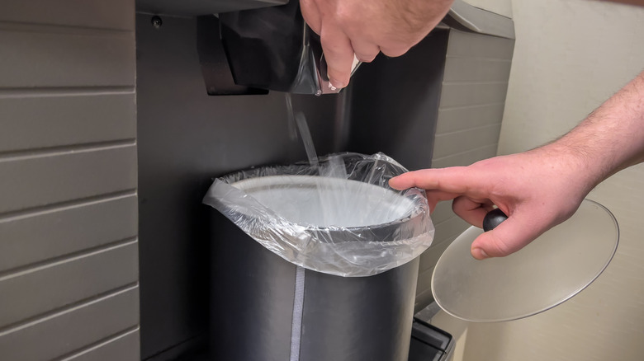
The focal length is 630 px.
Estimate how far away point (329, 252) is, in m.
0.55
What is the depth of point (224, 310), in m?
0.63
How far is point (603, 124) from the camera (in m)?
0.57
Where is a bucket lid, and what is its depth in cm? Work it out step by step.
Position in the image: (526, 269)
Edges: (437, 300), (618, 237)
Size in the image = √((618 − 437)² + (300 − 237)²) = 192 px
True size ≈ 17.7 cm
Distance from the camera = focal length × true size ÷ size in the image = 630 × 17.7 ÷ 192 = 58.1 cm
